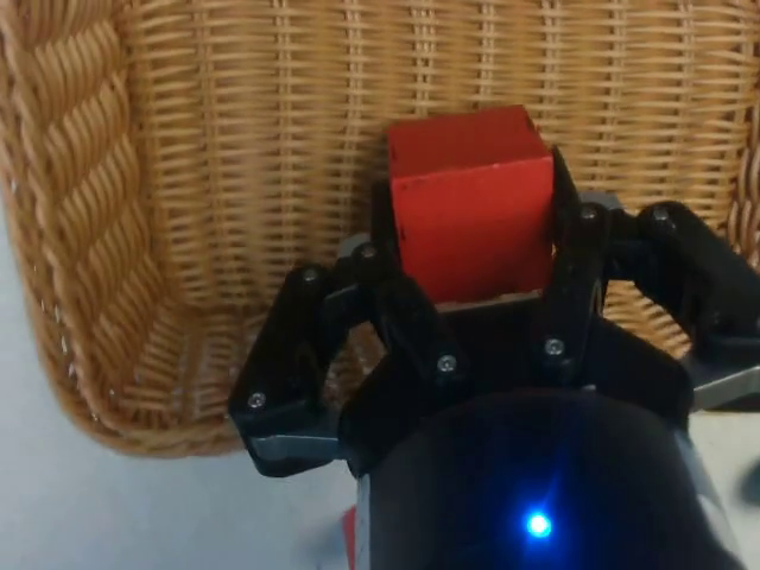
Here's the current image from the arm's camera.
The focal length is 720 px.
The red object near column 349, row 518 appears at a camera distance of 36.6 cm.
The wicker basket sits 26.4 cm from the camera.
